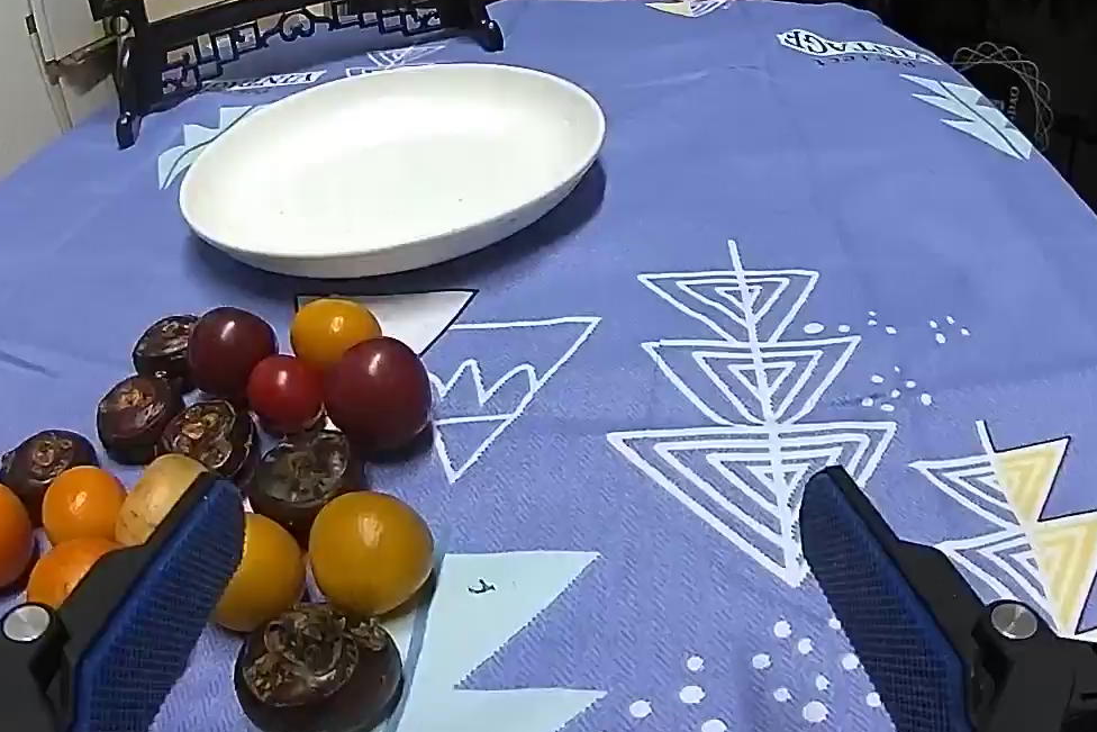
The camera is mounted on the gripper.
Q: For the log: distance between the orange at (368, 543) and the white plate at (387, 172) in cm?
A: Straight line: 28.7 cm.
Q: Which lies at a shorter distance from the camera: the dark fruit at (381, 396) or the white plate?
A: That would be the dark fruit.
Q: Would you mind estimating how wide the dark fruit at (381, 396) is in cm?
A: That'd be about 3.8 cm.
Q: what is distance of the orange at (368, 543) to the camera
(in cm)
A: Roughly 17.9 cm.
